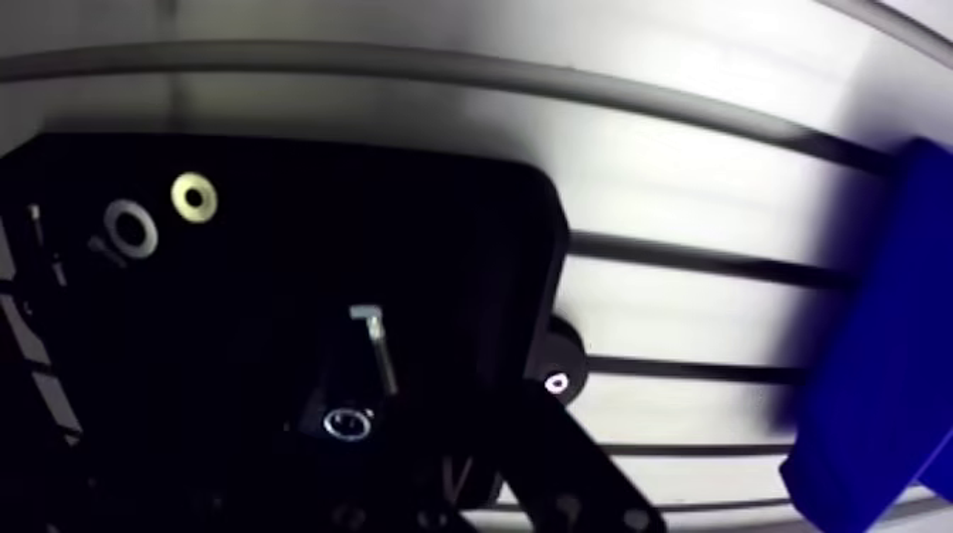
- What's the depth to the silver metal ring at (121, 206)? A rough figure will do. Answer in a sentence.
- Seen from the camera, the silver metal ring at (121, 206) lies at a depth of 16 cm.
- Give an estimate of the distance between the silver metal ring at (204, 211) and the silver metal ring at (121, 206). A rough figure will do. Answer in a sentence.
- As the crow flies, the silver metal ring at (204, 211) to the silver metal ring at (121, 206) is 3 cm.
